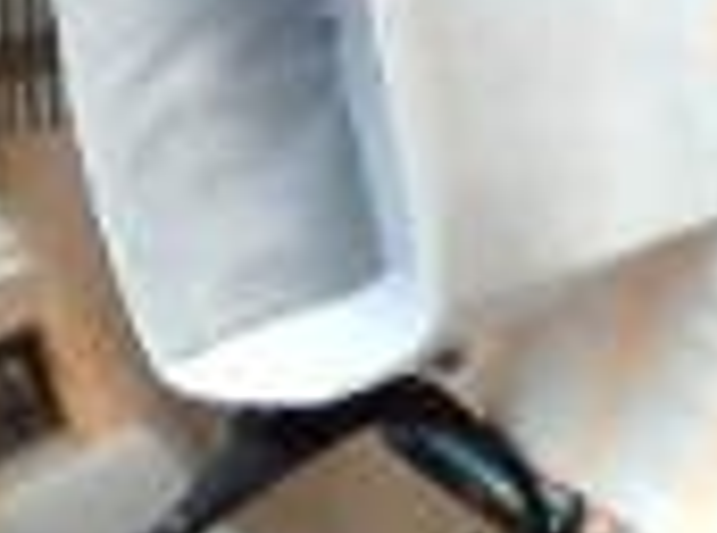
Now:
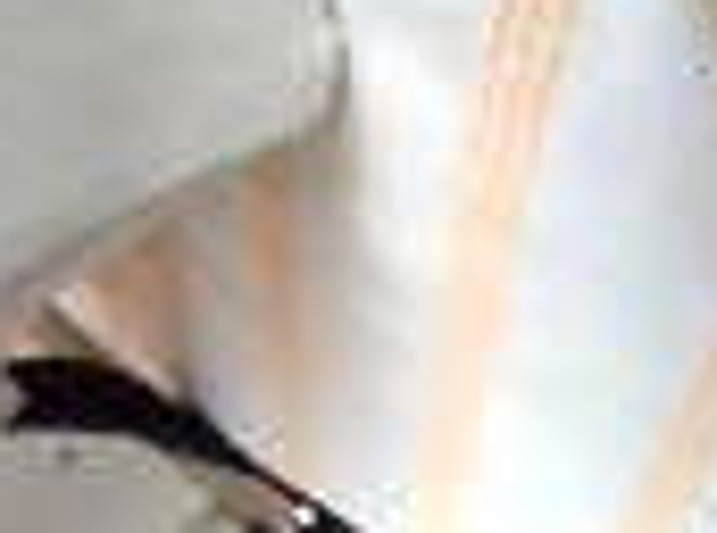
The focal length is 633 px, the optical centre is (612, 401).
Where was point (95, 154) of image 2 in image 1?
[675, 202]
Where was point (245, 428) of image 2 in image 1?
[545, 429]
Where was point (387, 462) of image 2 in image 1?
[678, 450]
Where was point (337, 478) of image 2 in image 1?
[627, 466]
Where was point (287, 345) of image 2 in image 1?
[627, 356]
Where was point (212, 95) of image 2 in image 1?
[707, 190]
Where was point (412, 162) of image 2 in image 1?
out of view
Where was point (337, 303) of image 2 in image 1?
[685, 332]
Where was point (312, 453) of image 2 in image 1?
[614, 443]
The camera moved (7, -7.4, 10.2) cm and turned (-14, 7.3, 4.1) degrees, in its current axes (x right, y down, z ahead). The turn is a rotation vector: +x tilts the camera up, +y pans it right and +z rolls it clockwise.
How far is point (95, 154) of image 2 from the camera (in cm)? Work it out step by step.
Match in image 1: (675, 202)
Lens distortion: too large to triangulate
Depth by eye ≈ 7.7 cm
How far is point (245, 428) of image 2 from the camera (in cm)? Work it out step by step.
Match in image 1: (545, 429)
Lens distortion: too large to triangulate
Depth by eye ≈ 25.1 cm
